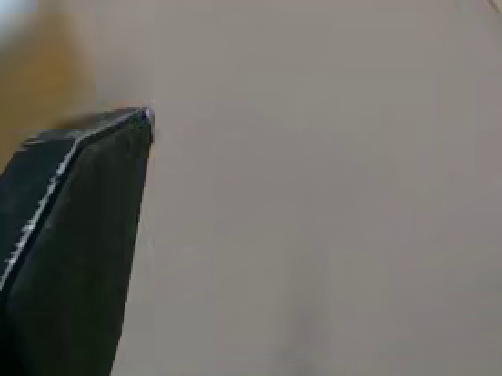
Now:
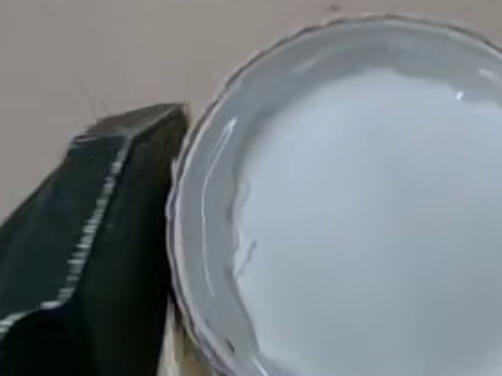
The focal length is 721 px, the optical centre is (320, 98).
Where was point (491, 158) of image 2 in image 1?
out of view
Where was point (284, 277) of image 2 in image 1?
out of view
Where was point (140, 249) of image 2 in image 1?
on the gripper
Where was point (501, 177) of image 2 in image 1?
out of view
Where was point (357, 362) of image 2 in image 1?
out of view
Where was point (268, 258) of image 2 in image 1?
out of view
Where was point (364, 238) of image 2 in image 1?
out of view
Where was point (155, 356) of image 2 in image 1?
on the gripper
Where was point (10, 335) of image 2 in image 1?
on the gripper
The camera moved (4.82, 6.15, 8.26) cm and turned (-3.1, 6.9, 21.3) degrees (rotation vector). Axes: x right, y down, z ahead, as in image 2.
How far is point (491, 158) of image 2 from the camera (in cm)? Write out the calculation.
Same point in image 1: out of view, so can't triangulate
Depth by eye ≈ 8.4 cm
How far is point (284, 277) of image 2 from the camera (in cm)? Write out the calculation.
Same point in image 1: out of view, so can't triangulate
Depth by eye ≈ 7.7 cm
